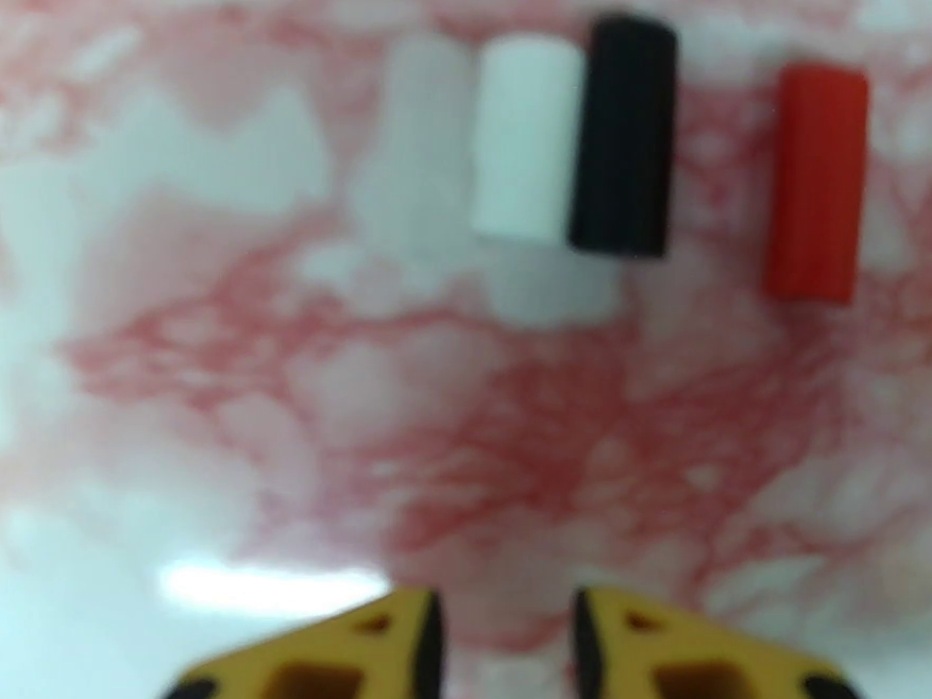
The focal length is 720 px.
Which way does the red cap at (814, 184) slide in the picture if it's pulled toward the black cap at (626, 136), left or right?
Left
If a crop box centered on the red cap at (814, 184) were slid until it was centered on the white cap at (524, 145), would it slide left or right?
Left
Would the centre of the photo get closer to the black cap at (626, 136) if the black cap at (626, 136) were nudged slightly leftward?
Yes
